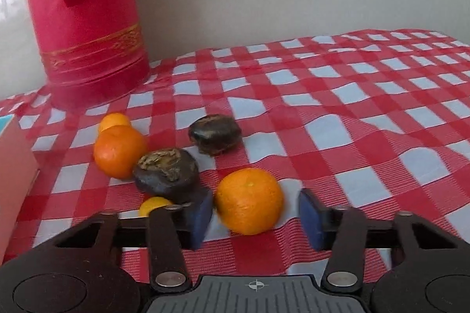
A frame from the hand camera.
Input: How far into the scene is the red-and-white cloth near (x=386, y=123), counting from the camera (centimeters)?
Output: About 24.5 cm from the camera.
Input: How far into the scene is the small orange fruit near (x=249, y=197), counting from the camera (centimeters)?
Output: About 14.9 cm from the camera.
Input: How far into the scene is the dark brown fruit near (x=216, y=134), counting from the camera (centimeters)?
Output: About 21.4 cm from the camera.
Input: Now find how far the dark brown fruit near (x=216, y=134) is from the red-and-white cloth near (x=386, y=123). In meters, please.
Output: My estimate is 0.150 m.
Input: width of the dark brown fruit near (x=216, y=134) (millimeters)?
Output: Best guess: 36 mm.
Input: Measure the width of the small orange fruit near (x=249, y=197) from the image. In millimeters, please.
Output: Around 37 mm across.
